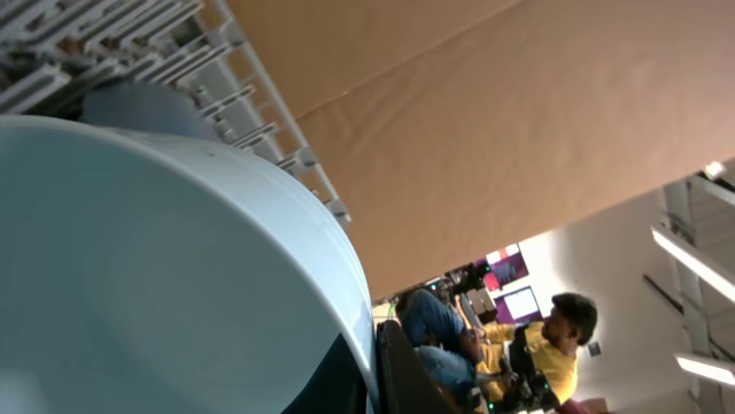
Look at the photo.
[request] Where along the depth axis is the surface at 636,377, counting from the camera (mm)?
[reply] Depth: 4389 mm.
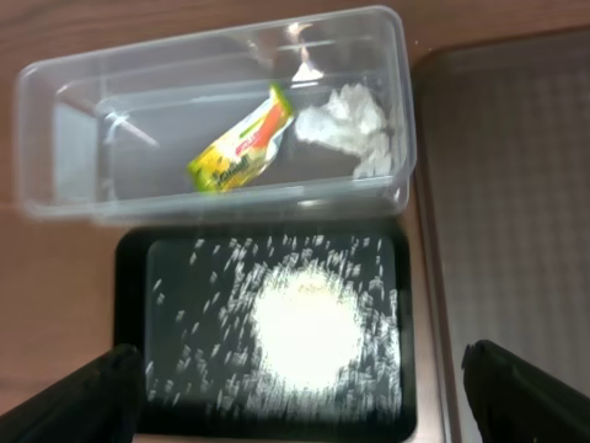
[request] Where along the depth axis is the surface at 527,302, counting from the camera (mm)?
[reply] Depth: 336 mm.
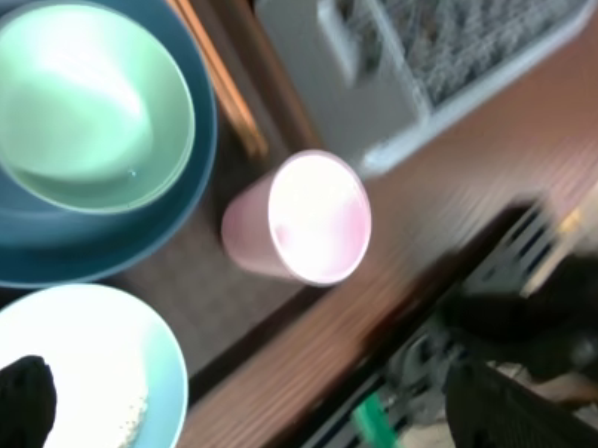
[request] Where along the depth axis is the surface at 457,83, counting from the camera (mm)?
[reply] Depth: 502 mm.
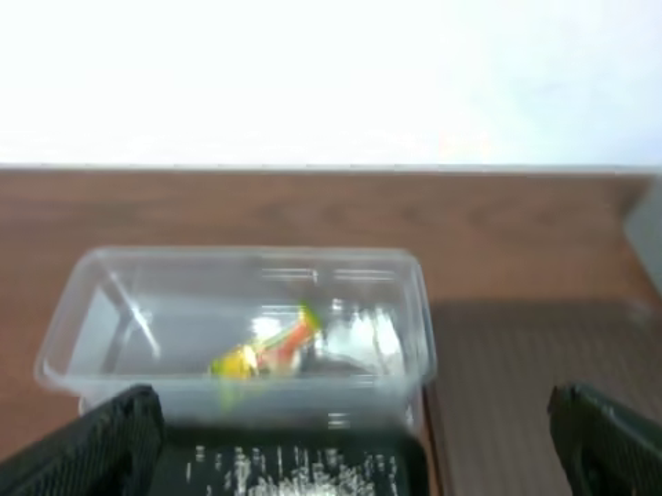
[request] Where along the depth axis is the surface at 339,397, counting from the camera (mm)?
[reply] Depth: 386 mm.
